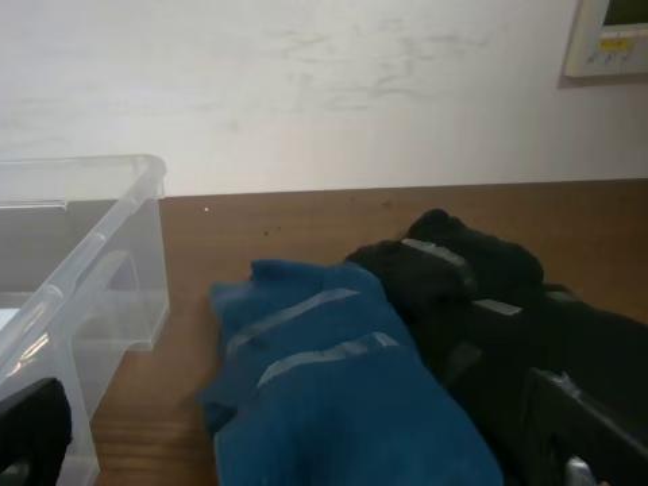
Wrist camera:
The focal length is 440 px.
Question: left/right + up/down from the gripper axis to the blue garment at pixel (332, 413)
1: right 1.0 inches and down 3.3 inches 2: left 1.0 inches and up 3.3 inches 3: right 1.0 inches and up 3.3 inches 4: left 1.0 inches and down 3.3 inches
Answer: 1: right 1.0 inches and down 3.3 inches

Question: how far till the fingertips are even with the blue garment at pixel (332, 413)
1: 1.6 inches 2: 3.0 inches 3: 5.9 inches
Answer: 2: 3.0 inches

